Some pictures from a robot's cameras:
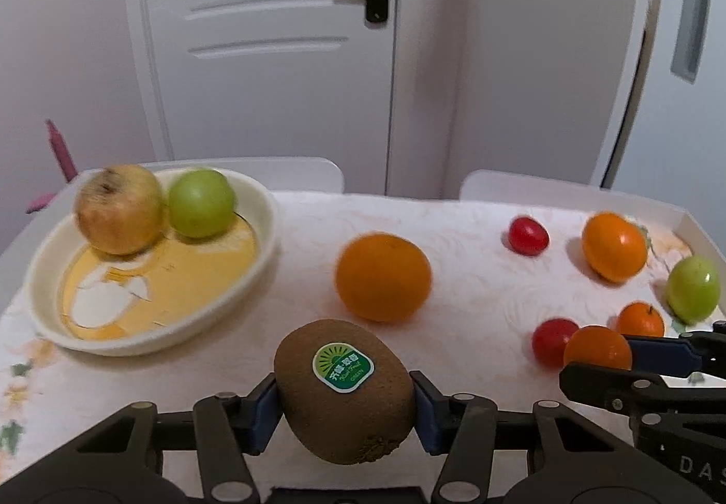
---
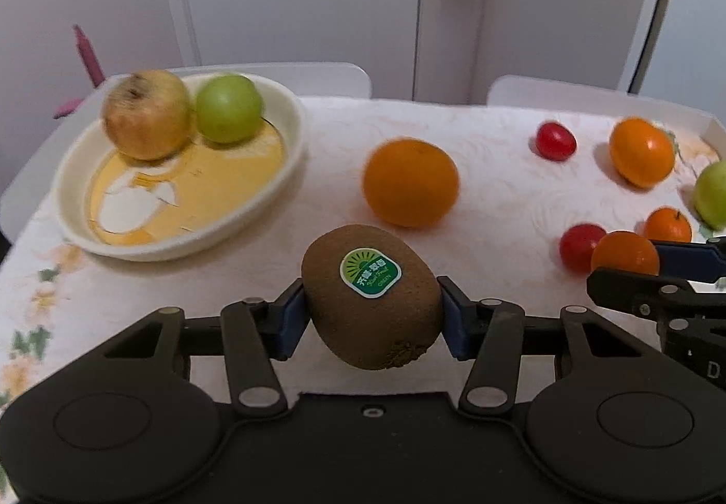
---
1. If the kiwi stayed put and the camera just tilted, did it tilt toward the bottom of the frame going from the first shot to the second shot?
yes
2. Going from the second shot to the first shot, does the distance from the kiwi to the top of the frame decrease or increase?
increase
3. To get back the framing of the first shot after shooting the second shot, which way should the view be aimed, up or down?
up
